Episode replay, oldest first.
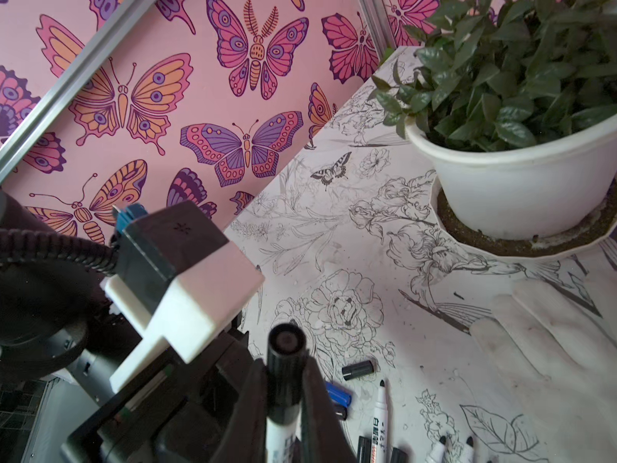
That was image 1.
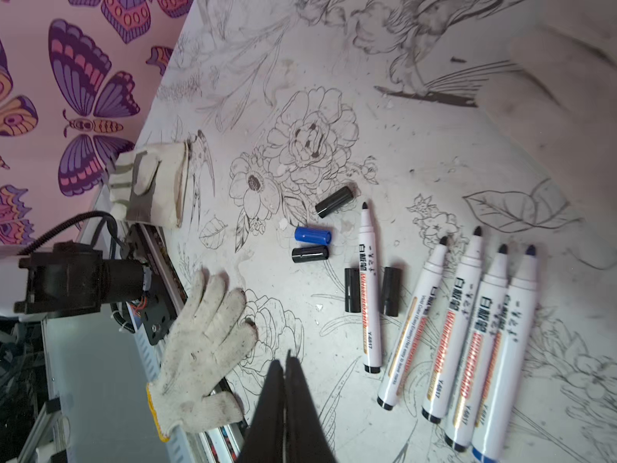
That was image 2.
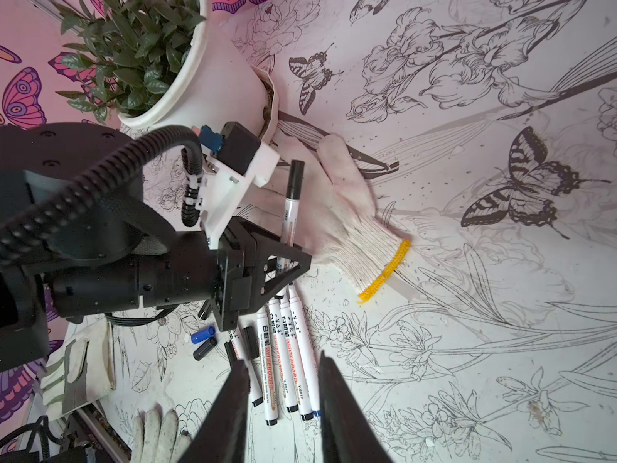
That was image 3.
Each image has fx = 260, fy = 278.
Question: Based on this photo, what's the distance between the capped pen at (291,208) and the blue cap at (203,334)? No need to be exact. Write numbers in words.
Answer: twenty-two centimetres

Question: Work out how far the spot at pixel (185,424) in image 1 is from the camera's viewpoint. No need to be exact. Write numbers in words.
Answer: eleven centimetres

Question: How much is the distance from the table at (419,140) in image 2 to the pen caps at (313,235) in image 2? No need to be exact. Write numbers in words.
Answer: eleven centimetres

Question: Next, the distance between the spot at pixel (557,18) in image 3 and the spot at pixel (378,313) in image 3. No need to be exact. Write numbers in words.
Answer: twenty-eight centimetres

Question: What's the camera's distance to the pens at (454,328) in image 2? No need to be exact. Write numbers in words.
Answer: nineteen centimetres

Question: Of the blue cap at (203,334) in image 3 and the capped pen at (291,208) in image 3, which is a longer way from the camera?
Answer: the blue cap

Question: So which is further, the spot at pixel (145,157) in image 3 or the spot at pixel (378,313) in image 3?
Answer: the spot at pixel (378,313) in image 3

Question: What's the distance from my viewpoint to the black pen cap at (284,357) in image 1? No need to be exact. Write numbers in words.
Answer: eight centimetres

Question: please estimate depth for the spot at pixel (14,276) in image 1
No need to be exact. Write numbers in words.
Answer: ten centimetres

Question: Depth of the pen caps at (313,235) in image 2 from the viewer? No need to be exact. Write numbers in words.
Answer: twenty-five centimetres

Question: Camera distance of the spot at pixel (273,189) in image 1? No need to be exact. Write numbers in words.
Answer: sixty centimetres

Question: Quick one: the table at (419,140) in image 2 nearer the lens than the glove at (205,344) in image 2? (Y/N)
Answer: Y

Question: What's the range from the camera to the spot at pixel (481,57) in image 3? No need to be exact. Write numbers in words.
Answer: twenty-six centimetres

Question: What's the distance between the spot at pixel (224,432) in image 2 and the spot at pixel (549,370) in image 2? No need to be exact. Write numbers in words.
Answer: thirty-one centimetres

